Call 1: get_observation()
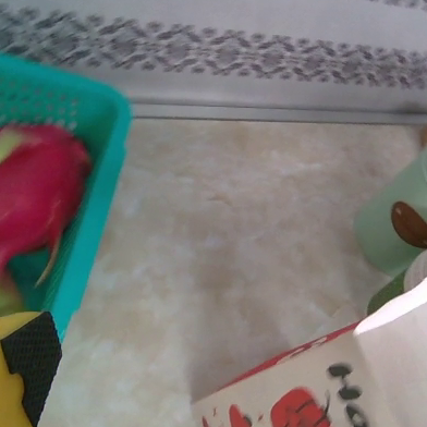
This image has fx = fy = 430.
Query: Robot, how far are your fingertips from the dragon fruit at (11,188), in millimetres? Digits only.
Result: 289
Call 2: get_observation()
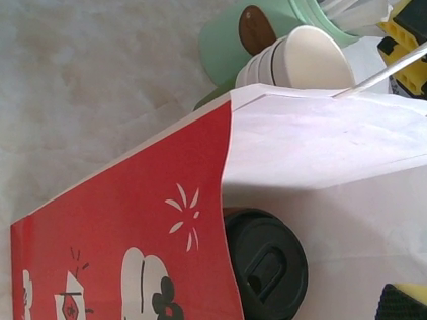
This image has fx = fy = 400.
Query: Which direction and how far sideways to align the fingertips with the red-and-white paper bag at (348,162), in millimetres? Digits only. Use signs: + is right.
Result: 102
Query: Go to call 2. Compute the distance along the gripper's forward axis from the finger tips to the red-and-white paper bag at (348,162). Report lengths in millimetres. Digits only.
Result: 148
